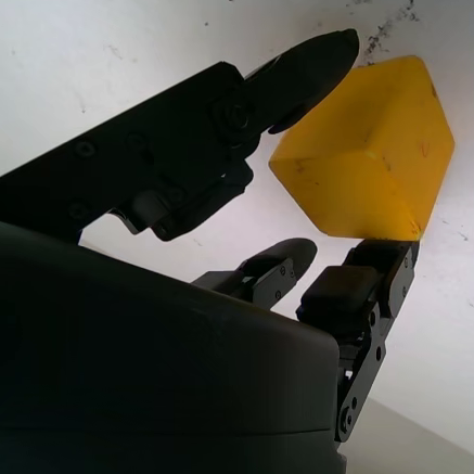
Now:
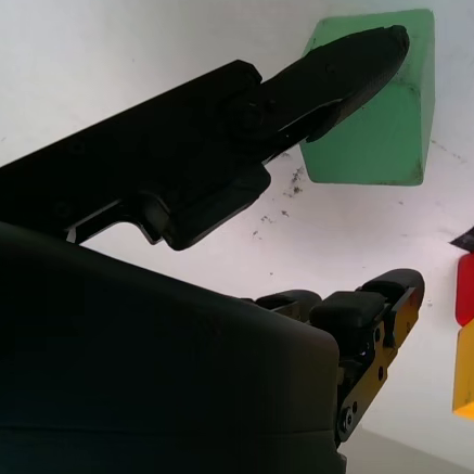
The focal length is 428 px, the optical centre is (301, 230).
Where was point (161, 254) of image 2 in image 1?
hidden
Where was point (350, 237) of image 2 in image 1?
hidden
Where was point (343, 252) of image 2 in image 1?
hidden
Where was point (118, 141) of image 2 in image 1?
on the gripper
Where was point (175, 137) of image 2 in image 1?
on the gripper
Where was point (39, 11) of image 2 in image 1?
out of view
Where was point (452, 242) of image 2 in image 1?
out of view
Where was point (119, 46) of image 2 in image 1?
out of view
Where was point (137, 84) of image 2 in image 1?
out of view
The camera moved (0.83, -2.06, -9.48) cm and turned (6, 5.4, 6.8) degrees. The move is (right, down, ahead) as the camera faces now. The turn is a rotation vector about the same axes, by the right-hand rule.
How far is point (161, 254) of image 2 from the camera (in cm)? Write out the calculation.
In image 1: hidden, so can't triangulate
Depth by eye ≈ 39.8 cm
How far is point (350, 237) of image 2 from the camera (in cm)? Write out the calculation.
In image 1: hidden, so can't triangulate
Depth by eye ≈ 29.7 cm
